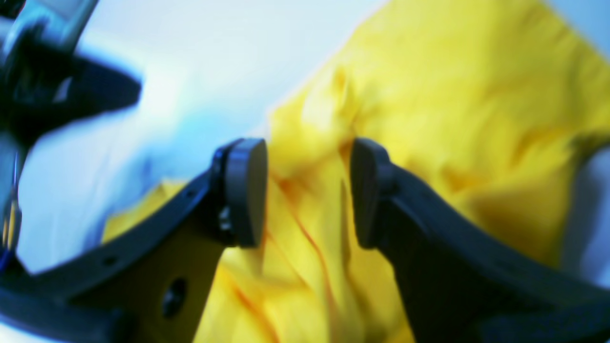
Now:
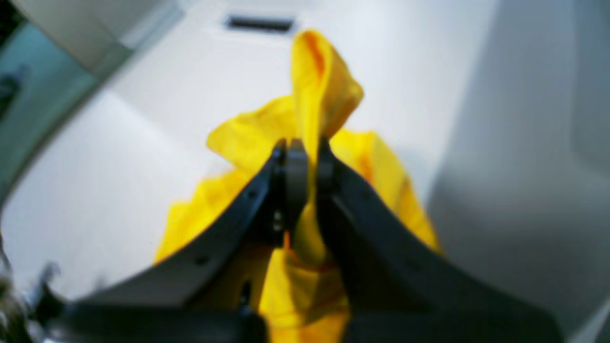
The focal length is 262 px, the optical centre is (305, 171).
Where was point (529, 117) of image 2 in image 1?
out of view
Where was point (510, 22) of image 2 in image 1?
out of view
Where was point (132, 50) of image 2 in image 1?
out of view
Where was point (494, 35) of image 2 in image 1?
out of view
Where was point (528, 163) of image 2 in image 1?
out of view
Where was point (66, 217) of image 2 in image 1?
[73, 158]
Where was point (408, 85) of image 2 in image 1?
out of view
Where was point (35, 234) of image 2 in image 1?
[49, 183]
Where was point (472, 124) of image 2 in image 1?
out of view
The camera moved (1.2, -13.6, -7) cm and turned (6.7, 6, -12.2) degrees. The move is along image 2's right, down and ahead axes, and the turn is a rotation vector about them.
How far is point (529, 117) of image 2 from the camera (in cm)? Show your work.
Match in image 1: out of view, so can't triangulate
Estimated depth ≈ 32.5 cm
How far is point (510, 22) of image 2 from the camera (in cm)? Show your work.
Match in image 1: out of view, so can't triangulate
Estimated depth ≈ 40.1 cm
